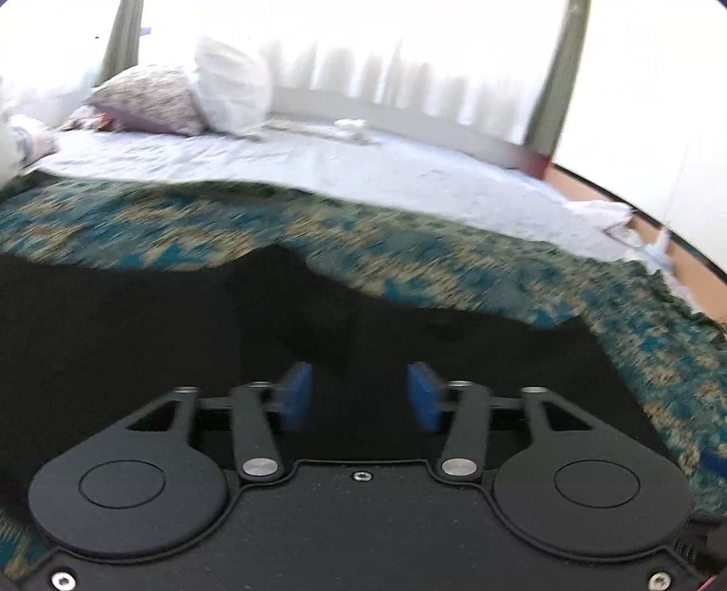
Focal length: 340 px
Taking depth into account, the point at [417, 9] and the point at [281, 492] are 176 cm apart.
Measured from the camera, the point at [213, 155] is 65 cm away.
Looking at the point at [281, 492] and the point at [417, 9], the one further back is the point at [417, 9].
